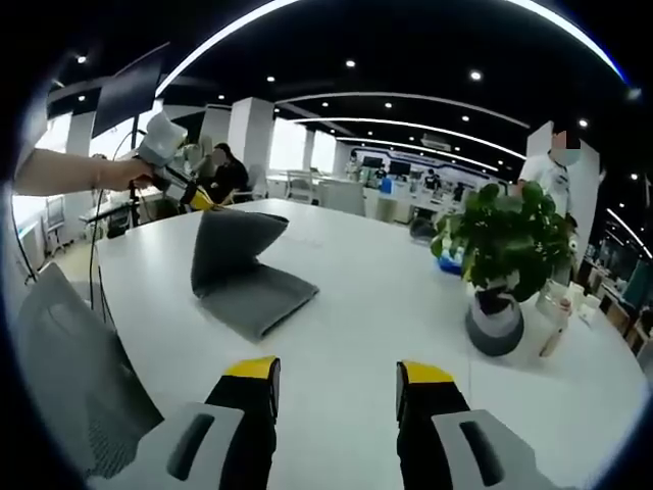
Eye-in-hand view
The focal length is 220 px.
| estimated 3D distance, point (400, 336) to point (431, 344) | 57 mm |
| point (353, 131) range from camera | 5160 mm |
| point (400, 336) camera range | 334 mm |
| more distant: point (431, 344) or point (380, 101) | point (380, 101) |
| true distance point (484, 381) to point (247, 404) | 345 mm |
| camera range to point (460, 117) | 3027 mm |
| distance camera to point (484, 381) | 234 mm |
